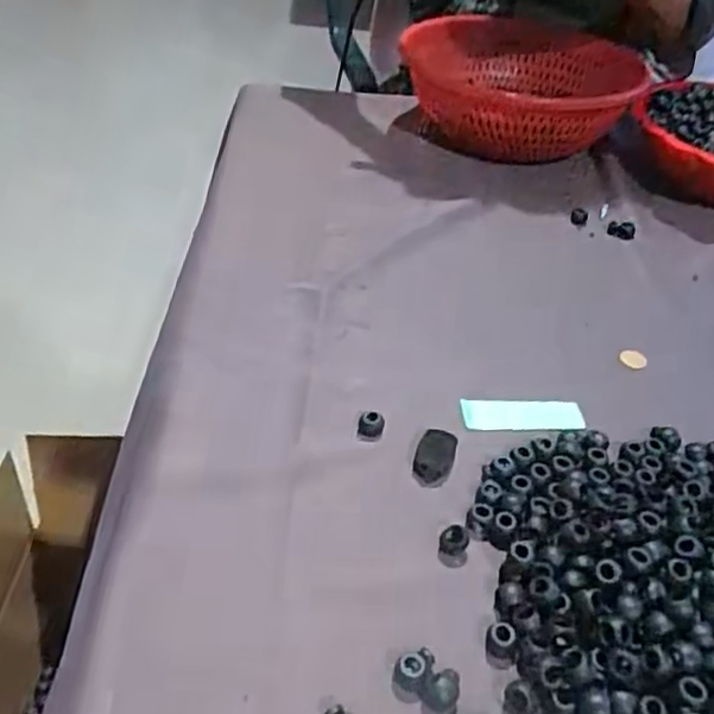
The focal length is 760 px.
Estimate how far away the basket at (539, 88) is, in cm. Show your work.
Edges: (403, 61), (649, 83)
True span ≈ 27.9 cm
Apparent span = √((649 − 403)² + (83 − 61)²) = 247 px
Depth = focal length × true span / apparent span = 760 × 27.9 / 247 = 85.8 cm
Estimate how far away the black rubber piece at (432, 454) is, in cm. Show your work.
Edges: (440, 429), (425, 486)
True span ≈ 3.5 cm
Apparent span = √((440 − 425)² + (486 − 429)²) = 59 px
Depth = focal length × true span / apparent span = 760 × 3.5 / 59 = 45.1 cm
